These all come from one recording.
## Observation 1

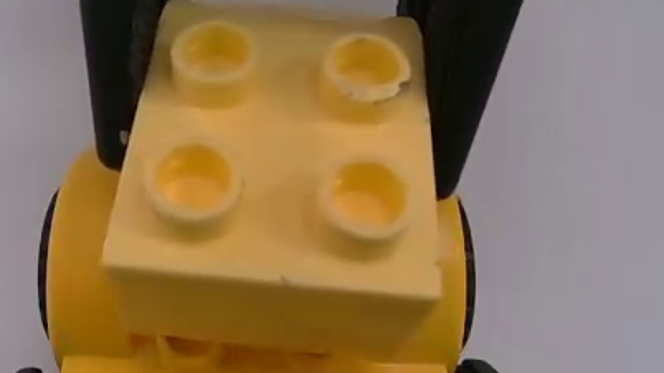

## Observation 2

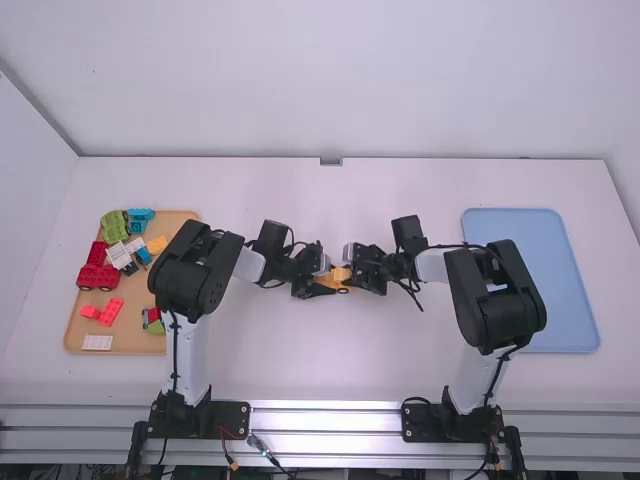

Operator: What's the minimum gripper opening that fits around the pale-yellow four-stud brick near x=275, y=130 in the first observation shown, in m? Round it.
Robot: 0.03 metres
